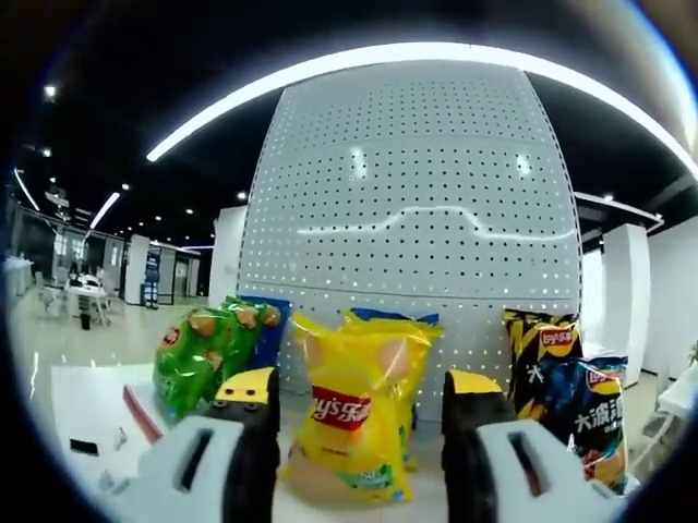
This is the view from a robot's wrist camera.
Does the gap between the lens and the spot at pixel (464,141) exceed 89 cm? no
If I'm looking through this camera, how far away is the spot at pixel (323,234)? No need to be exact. 42 cm
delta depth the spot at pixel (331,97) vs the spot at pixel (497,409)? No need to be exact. 42 cm
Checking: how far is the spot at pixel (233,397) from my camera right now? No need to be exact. 6 cm
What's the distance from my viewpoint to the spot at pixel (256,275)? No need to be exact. 45 cm
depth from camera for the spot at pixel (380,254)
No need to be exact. 38 cm
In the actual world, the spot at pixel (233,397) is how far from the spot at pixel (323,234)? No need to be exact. 37 cm
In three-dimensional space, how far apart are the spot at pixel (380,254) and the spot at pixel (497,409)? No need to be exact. 33 cm
